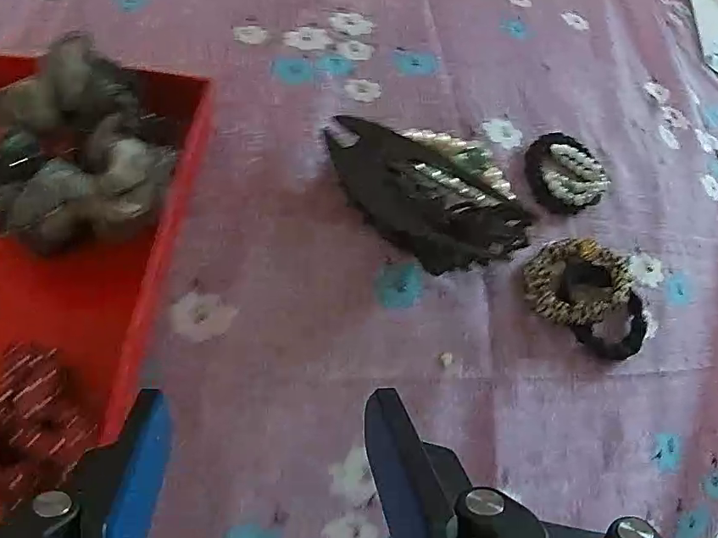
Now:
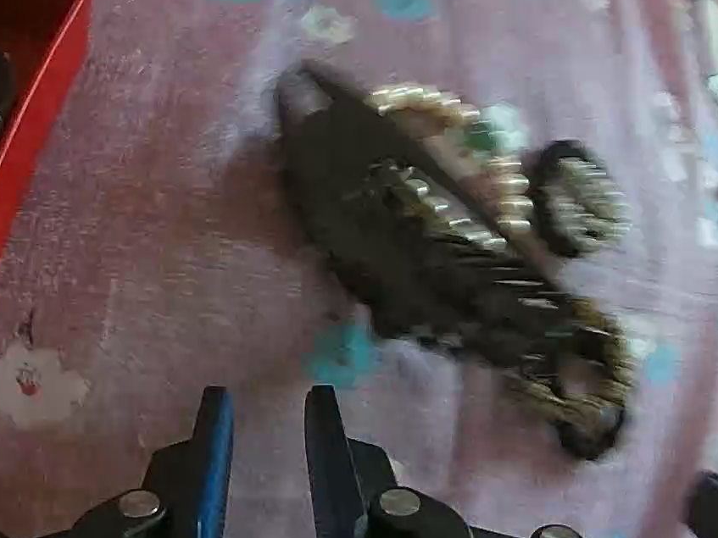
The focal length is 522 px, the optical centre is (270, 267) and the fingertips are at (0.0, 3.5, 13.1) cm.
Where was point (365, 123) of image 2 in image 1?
[395, 144]
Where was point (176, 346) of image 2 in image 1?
[288, 286]
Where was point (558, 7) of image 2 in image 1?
[544, 35]
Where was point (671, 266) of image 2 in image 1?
[673, 215]
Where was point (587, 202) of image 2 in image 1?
[573, 172]
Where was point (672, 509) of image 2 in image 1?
out of view
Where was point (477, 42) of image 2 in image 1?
[476, 79]
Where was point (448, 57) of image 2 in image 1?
[451, 95]
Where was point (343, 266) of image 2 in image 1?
[392, 233]
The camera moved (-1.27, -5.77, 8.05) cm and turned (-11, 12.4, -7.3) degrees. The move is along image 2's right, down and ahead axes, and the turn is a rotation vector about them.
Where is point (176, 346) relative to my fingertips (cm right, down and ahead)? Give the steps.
Match in image 1: (288, 286)
Lens distortion: small
With the camera's turn undone = (288, 286) rotated by (11, -12.4, 7.3) degrees = (177, 179)
Shift in y = 179 - 346 = -167 px
Pixels from centre = 179 - 267 = -88 px
Depth = (focal length * move down - pixels from centre * move ahead) / shift = (522 * (-5.77) - (-88) * 8.05) / (-167) = (-3011.94 - (-708.4)) / (-167) = -2303.54 / (-167) = 13.8 cm
Right of the camera = (x - centre x) * depth / focal length = (176 - 270) * 13.8 / 522 = -2.5 cm
Down from the camera = (y - centre y) * depth / focal length = (346 - 267) * 13.8 / 522 = 2.1 cm
Offset = (right, down, depth) - fingertips = (-2.5, 2.1, 13.8) - (0.0, 3.5, 13.1) = (-2.5, -1.4, 0.7) cm
Between the fingers? maybe
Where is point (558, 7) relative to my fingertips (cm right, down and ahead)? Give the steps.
Match in image 1: (544, 35)
Lens distortion: large, but it has little effect on this depth
With the camera's turn undone = (544, 35) rotated by (11, -12.4, 7.3) degrees = (465, -36)
Shift in x = 465 - 558 = -93 px
Pixels from centre = 465 - 270 = 195 px
Depth = (focal length * move right - pixels from centre * move ahead) / shift = (522 * (-1.27) - 195 * 8.05) / (-93) = (-662.94 - 1569.75) / (-93) = -2232.69 / (-93) = 24.0 cm
Right of the camera ≈ 16.6 cm
Down from the camera ≈ -15.0 cm
Offset = (right, down, depth) - fingertips = (16.6, -15.0, 24.0) - (0.0, 3.5, 13.1) = (16.6, -18.5, 10.9) cm
Between the fingers? no
